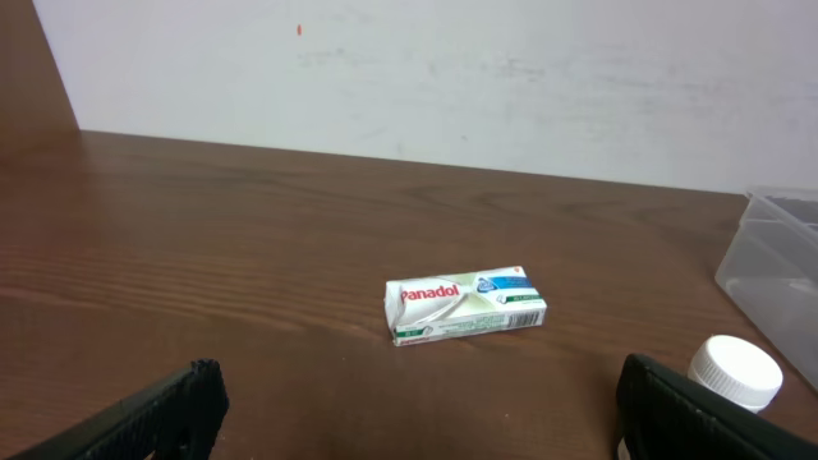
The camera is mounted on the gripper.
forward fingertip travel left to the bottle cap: 6.2 cm
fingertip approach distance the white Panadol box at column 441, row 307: 18.8 cm
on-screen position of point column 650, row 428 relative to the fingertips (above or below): Below
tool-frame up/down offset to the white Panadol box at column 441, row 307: Down: 11.9 cm
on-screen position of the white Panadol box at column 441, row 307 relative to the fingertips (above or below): Above
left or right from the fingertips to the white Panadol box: Right
